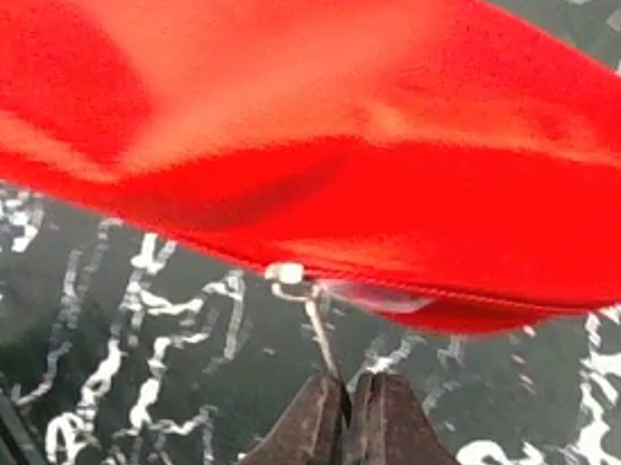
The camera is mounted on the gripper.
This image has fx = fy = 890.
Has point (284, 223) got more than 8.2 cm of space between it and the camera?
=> Yes.
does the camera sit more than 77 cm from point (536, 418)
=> No.
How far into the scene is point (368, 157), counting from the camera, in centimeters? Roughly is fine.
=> 11 cm.
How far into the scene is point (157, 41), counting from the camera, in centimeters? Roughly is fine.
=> 12 cm.
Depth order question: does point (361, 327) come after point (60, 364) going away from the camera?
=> No.
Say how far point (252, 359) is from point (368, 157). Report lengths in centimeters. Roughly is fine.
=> 31 cm.
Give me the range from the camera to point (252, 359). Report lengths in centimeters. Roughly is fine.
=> 41 cm.
